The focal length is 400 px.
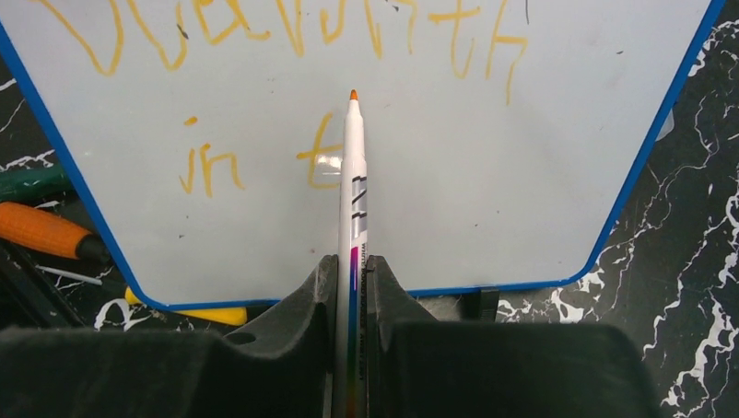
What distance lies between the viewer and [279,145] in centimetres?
19.5

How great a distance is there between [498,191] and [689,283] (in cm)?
20.8

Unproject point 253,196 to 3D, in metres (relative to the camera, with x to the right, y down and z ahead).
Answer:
(-0.061, -0.006, 0.211)

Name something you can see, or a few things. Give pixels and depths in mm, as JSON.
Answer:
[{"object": "marker", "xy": [353, 168], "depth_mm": 145}]

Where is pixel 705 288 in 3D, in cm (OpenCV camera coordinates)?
(26.1, 6.2, 30.2)

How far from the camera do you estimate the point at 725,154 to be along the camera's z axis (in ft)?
1.122

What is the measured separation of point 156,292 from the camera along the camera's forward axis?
0.247 m

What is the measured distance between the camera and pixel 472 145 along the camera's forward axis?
0.201 metres

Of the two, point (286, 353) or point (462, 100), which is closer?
point (286, 353)

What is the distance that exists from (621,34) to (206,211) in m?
0.215

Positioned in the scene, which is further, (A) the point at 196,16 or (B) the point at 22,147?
(B) the point at 22,147

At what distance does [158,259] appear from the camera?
0.231 metres

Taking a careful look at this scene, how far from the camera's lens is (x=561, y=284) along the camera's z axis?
273 mm

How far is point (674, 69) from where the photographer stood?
0.185 m

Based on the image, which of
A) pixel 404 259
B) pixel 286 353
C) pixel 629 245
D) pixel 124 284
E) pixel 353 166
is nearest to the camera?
pixel 286 353

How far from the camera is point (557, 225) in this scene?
24.0 cm

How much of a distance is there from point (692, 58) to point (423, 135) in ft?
0.421

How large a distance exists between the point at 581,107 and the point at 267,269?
193mm
